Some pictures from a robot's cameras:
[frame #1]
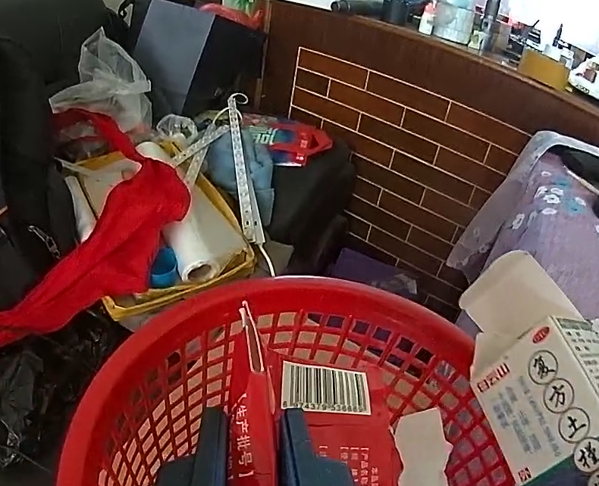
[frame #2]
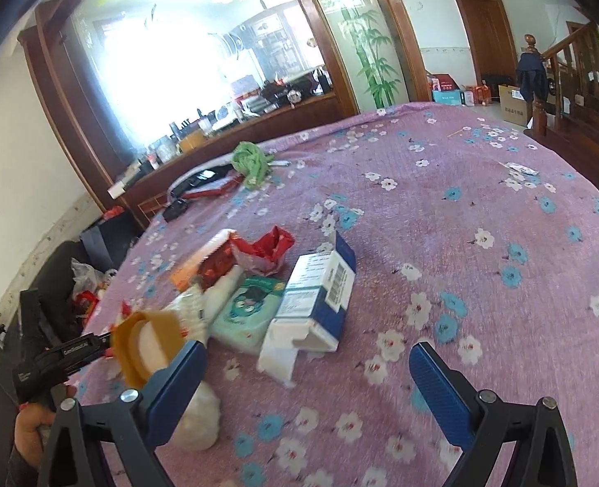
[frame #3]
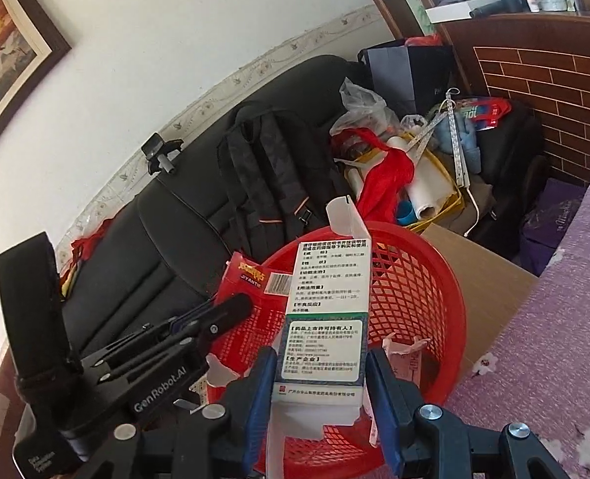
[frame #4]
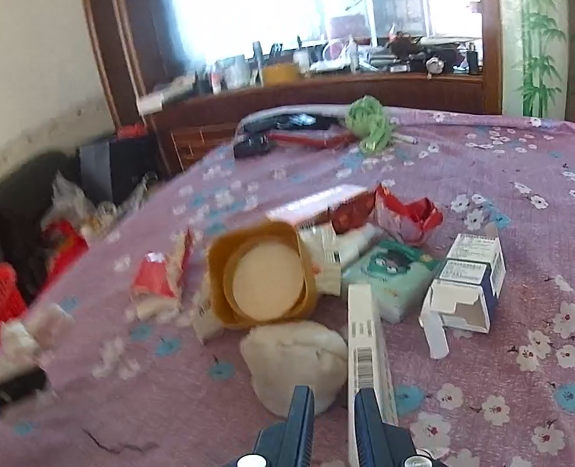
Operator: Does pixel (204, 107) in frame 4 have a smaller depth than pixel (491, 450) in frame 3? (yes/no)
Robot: No
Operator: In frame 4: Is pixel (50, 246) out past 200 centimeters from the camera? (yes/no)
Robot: No
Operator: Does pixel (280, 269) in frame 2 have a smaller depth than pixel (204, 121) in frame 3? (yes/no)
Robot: Yes
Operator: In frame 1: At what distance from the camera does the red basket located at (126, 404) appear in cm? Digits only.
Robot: 16.2
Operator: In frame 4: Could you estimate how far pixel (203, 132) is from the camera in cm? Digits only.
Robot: 120.1
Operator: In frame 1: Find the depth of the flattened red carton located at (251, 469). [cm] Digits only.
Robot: 9.5
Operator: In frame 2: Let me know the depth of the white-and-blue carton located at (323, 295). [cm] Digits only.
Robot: 18.1
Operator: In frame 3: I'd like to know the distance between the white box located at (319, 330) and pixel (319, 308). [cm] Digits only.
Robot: 1.0
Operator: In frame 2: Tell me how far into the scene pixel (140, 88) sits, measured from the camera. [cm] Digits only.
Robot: 89.9
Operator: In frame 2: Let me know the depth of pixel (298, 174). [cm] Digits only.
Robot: 45.5
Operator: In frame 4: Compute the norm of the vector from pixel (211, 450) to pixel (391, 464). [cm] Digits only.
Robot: 15.2
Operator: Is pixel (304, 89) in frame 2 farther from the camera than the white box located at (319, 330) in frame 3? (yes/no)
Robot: Yes
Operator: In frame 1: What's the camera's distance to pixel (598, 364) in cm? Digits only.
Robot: 11.6
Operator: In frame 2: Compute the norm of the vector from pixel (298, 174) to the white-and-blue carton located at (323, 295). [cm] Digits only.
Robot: 32.0
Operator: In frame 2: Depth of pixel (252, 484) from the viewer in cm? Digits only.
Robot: 11.1
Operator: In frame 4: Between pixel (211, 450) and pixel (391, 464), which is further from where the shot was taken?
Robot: pixel (211, 450)
